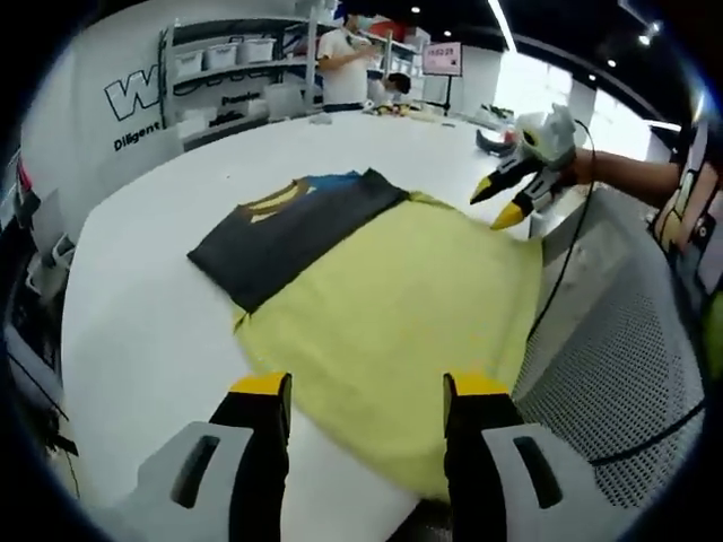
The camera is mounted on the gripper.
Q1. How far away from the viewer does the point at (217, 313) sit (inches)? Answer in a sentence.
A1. The camera sees the point at (217, 313) at a depth of 8.2 in.

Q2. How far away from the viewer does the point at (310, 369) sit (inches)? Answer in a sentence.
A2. The camera sees the point at (310, 369) at a depth of 7.0 in.

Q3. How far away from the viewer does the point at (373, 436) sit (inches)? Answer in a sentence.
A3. The camera sees the point at (373, 436) at a depth of 5.6 in.

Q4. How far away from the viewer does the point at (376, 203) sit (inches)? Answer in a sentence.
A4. The camera sees the point at (376, 203) at a depth of 15.3 in.

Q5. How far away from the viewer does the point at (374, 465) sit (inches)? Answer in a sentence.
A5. The camera sees the point at (374, 465) at a depth of 5.0 in.

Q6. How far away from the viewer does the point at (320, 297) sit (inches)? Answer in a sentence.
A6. The camera sees the point at (320, 297) at a depth of 9.4 in.

